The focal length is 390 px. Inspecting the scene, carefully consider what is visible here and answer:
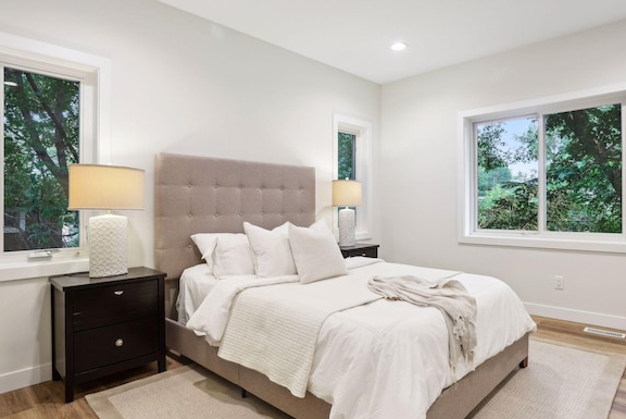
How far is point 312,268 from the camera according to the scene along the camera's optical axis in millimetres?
2671

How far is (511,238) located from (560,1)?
7.22 ft

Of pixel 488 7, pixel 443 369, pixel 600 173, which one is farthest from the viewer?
pixel 600 173

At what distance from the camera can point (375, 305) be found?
2051mm

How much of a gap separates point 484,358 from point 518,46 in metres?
3.27

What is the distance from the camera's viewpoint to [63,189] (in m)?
2.70

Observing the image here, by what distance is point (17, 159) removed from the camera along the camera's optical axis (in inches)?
99.2

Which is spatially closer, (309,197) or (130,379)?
(130,379)

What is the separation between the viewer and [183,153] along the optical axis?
3183 mm

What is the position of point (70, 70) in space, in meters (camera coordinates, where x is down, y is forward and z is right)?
(-0.96, 2.69, -1.68)

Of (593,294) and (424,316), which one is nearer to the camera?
(424,316)

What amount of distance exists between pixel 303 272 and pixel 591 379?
197cm

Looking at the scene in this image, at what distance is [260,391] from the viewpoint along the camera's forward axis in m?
2.14

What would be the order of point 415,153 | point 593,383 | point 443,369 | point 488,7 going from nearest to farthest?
1. point 443,369
2. point 593,383
3. point 488,7
4. point 415,153

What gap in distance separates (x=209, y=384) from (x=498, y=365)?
176 cm

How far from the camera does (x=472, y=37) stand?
3.69m

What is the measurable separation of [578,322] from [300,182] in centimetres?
296

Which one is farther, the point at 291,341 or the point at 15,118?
the point at 15,118

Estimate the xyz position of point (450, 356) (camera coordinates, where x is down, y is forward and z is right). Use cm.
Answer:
(69, 185, 65)

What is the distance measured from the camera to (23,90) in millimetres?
2543

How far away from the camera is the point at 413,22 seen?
11.1ft

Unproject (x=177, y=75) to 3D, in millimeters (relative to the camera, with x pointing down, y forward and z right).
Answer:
(-1091, 3171, -1102)

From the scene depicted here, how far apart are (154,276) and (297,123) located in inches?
88.2
